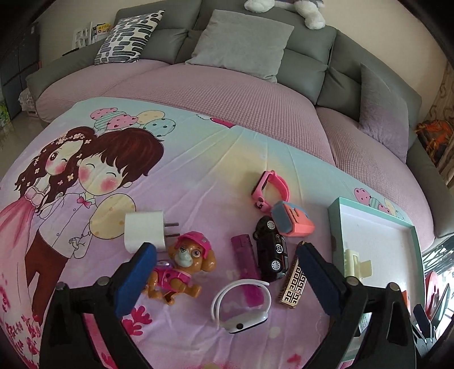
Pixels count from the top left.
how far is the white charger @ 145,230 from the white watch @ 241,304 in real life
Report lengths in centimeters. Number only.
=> 12
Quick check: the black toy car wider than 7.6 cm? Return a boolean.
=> false
